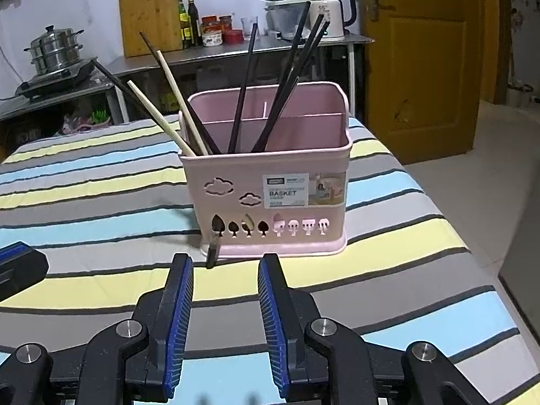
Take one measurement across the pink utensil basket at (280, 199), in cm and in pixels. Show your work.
Real size ~ 13.7 cm
Opposite edges: (186, 178), (348, 166)
Apparent size = sqrt((348 - 186)**2 + (178 - 166)**2) = 162 px
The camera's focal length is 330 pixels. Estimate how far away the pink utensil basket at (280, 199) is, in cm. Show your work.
Distance from the camera = focal length * real size / apparent size = 330 * 13.7 / 162 = 27.9 cm
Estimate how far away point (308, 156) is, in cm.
25.9
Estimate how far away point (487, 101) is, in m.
2.336
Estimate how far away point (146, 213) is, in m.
0.407
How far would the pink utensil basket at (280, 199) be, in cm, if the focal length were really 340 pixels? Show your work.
Distance from the camera = focal length * real size / apparent size = 340 * 13.7 / 162 = 28.8 cm
